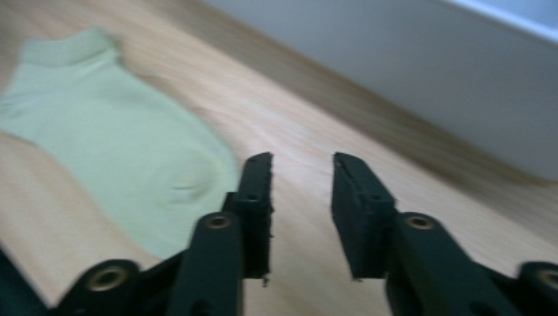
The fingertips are forty millimetres off the table.
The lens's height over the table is one hundred forty-nine millimetres.
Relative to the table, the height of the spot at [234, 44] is zero millimetres.
